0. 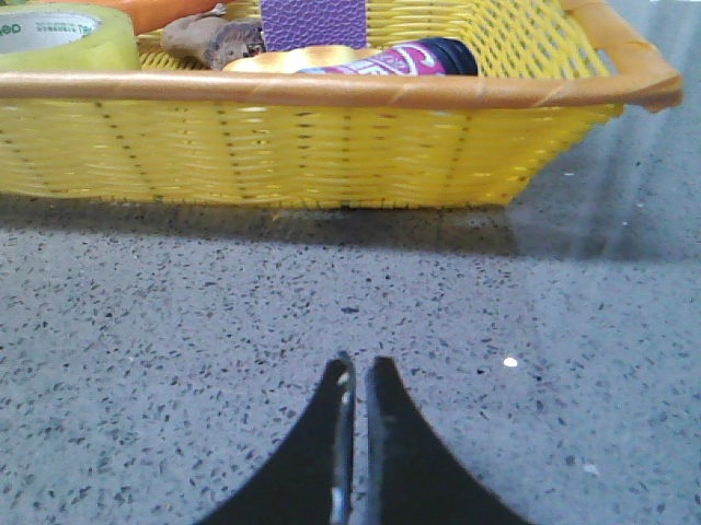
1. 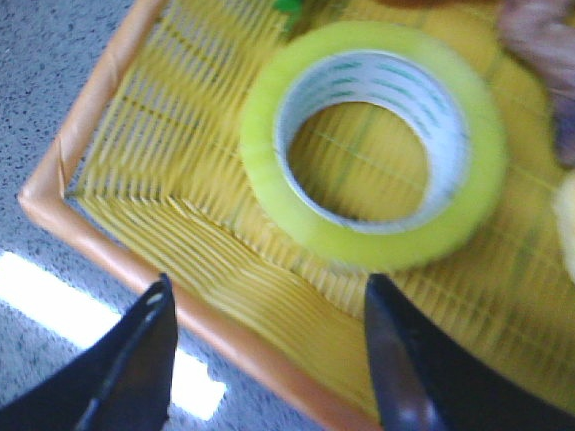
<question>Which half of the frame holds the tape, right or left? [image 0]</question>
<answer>left</answer>
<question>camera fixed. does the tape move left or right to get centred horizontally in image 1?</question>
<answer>left</answer>
